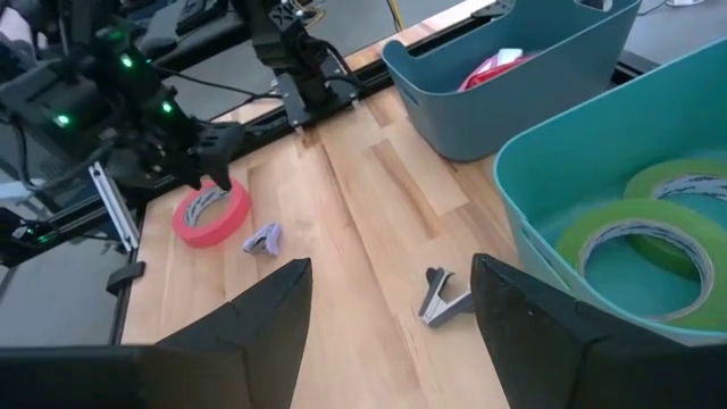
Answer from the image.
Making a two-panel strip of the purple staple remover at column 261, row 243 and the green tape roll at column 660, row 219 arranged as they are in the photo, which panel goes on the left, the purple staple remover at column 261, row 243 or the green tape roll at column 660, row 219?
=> the purple staple remover
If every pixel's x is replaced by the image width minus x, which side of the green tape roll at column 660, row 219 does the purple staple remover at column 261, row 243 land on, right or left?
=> right
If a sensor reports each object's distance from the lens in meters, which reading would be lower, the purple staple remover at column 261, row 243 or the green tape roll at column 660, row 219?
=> the green tape roll
